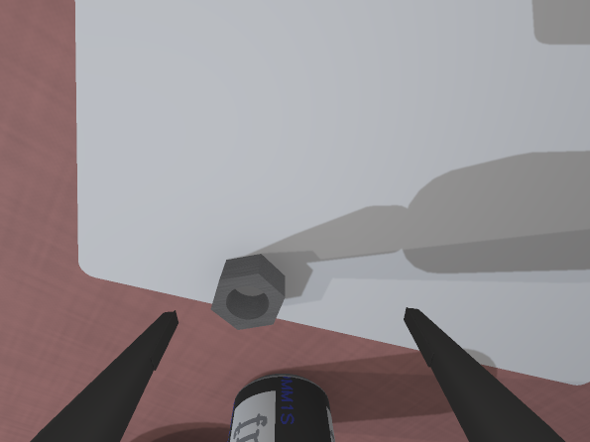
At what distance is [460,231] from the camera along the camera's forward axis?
0.134 metres

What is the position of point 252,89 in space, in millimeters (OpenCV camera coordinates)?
(-17, -52, 102)

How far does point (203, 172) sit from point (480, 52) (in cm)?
11.9

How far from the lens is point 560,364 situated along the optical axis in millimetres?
181

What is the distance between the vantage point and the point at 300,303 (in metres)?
0.150

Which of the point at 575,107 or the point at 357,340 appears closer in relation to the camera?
the point at 575,107

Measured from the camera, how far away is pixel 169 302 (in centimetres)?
14.6

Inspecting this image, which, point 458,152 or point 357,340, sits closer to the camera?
point 458,152

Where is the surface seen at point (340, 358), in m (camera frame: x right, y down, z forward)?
(0.029, 0.089, 0.171)

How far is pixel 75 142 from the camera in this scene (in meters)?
0.107

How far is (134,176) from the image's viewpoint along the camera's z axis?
114 mm

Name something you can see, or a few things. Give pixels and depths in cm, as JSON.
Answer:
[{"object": "nut", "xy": [244, 304], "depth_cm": 13.9}]

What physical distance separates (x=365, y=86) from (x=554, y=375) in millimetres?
232

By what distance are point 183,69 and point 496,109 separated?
126 millimetres

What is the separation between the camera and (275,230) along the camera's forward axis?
0.424 feet

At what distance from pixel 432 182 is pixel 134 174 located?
135mm

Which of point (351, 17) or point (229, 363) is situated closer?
point (351, 17)

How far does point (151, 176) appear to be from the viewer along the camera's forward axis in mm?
115
